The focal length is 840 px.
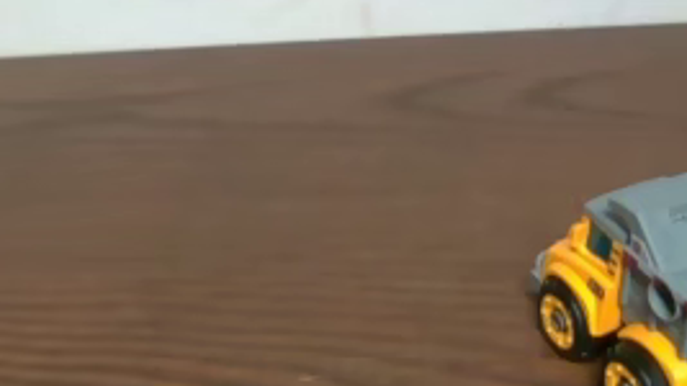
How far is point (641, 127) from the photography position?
47.7 centimetres

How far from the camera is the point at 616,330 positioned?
30.4cm

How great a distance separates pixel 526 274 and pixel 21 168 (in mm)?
307

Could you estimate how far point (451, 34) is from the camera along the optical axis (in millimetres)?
608

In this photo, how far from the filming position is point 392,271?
0.388 meters

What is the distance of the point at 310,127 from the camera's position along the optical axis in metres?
0.512

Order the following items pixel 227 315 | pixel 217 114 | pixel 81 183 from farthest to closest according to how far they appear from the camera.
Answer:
pixel 217 114 → pixel 81 183 → pixel 227 315

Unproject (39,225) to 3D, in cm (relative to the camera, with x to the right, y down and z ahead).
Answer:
(-16.4, 1.8, 44.7)

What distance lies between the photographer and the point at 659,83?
0.520 m

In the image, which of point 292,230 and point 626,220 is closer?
point 626,220

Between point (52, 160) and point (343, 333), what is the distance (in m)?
0.247

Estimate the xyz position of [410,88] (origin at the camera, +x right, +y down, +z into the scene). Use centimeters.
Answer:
(4.2, -6.6, 54.3)

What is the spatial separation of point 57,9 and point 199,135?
7.64 inches

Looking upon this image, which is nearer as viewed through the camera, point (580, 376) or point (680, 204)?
point (680, 204)

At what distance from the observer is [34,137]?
536mm

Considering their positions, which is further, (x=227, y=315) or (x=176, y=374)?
(x=227, y=315)

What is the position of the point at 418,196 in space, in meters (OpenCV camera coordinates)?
(0.038, 0.002, 0.438)

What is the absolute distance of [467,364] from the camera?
0.334 meters

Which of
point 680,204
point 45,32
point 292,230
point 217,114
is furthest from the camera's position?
point 45,32

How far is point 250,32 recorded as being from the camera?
0.623 m

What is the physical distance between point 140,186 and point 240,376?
17.1 cm

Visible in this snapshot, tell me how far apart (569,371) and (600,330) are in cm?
2.9

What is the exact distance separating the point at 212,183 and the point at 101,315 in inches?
4.48
